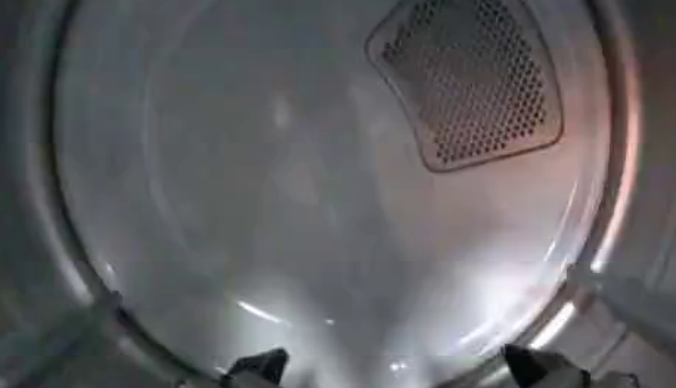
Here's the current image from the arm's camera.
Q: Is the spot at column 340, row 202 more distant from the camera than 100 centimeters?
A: no
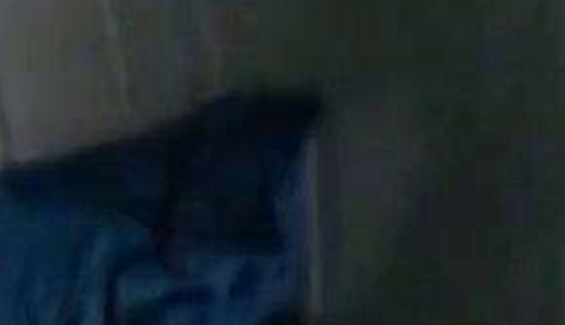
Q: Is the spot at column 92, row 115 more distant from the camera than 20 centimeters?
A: yes
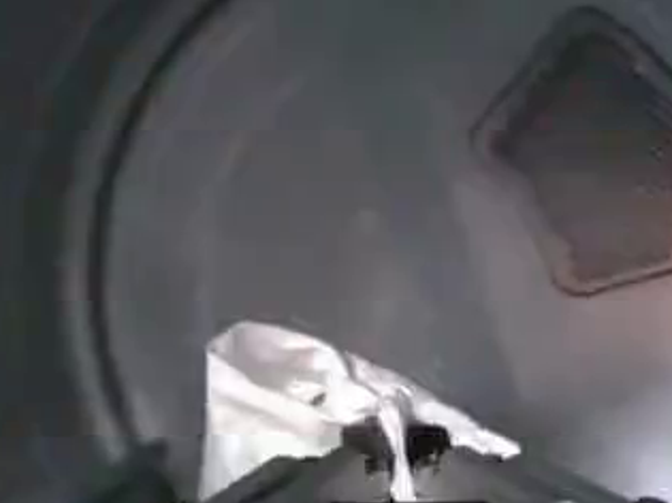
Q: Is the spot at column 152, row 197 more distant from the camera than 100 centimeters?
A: no
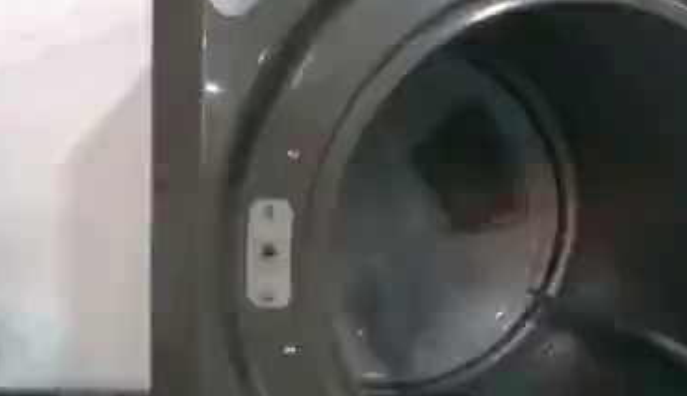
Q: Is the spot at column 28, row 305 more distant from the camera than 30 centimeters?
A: yes
